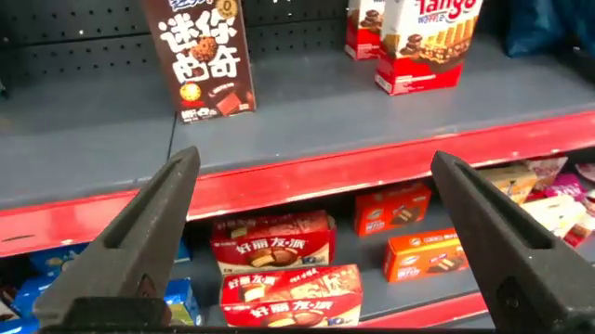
Query: Order pixel x=415, y=40 and pixel x=394, y=235 by distance to the camera: which is closest? Tell me briefly.
Result: Pixel x=415, y=40, by the look of it.
Query: Guess how far pixel x=490, y=116 is from the lens. Tell me briefly.
Result: 32.3cm or so.
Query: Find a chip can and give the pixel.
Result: There isn't a chip can in this view.
